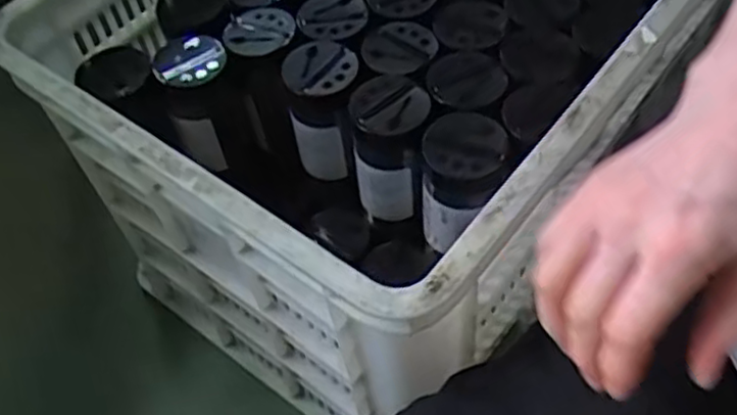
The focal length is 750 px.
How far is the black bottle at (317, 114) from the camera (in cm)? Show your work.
Edges: (328, 41), (315, 178)
Actual span ≈ 12.4 cm
Span in the image = √((328 − 315)² + (178 − 41)²) = 138 px
Distance = focal length × actual span / span in the image = 750 × 12.4 / 138 = 67.4 cm
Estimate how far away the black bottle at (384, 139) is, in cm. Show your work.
Edges: (396, 75), (373, 219)
Actual span ≈ 12.5 cm
Span in the image = √((396 − 373)² + (219 − 75)²) = 146 px
Distance = focal length × actual span / span in the image = 750 × 12.5 / 146 = 64.2 cm
